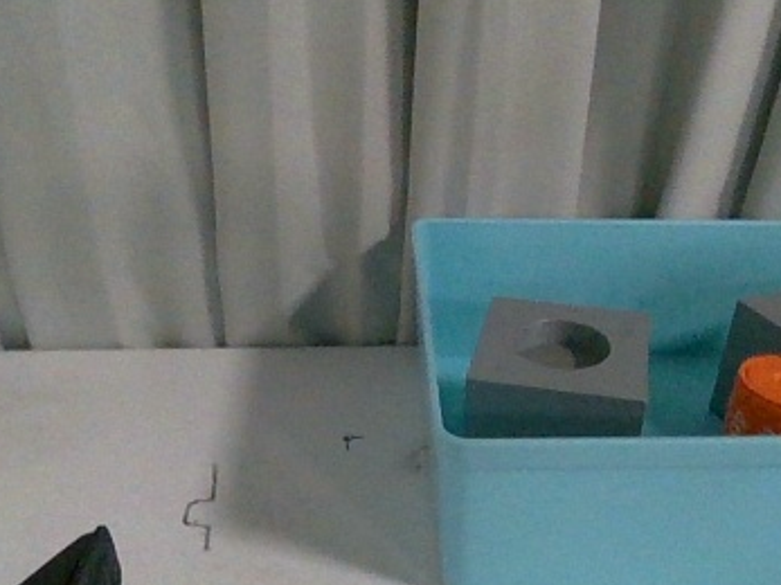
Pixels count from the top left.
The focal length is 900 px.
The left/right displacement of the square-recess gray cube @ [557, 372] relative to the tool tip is 0.076 m to the right.
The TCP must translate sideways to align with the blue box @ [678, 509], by 0.123 m to the right.
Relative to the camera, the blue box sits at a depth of 0.401 m.
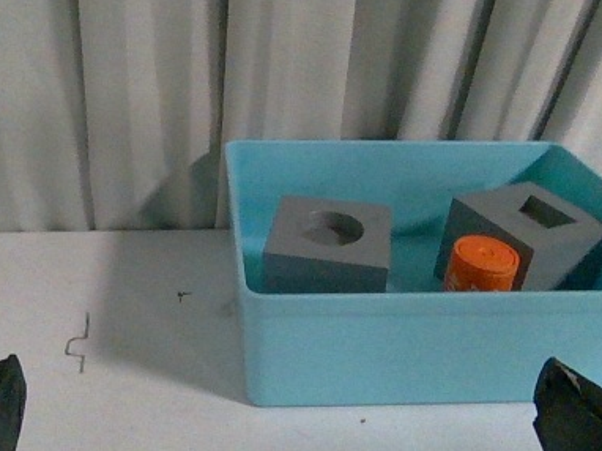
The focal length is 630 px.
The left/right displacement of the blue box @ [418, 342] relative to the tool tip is 0.125 m to the right.
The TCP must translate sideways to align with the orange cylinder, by 0.188 m to the right.
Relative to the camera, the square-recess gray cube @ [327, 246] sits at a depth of 0.442 m.
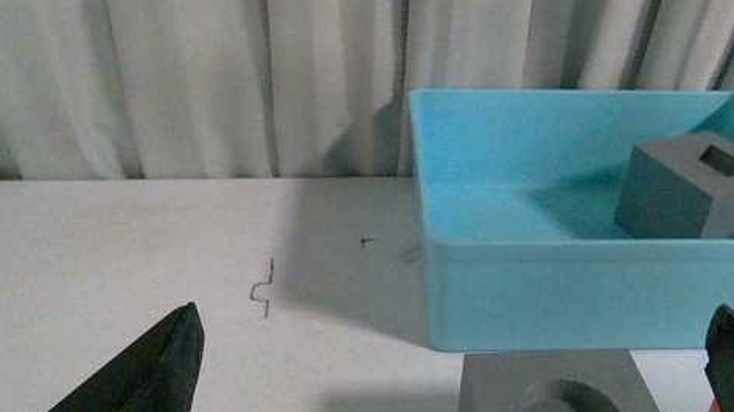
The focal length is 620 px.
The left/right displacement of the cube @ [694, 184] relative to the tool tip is 0.230 m to the right.
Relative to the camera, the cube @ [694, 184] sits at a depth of 0.475 m.
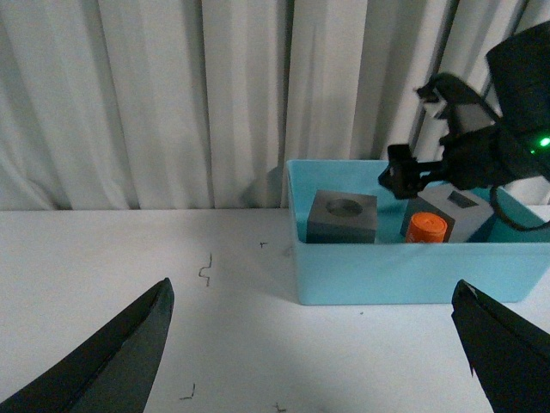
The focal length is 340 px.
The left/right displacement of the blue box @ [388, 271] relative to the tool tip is 0.125 m to the right.
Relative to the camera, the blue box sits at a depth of 0.401 m.
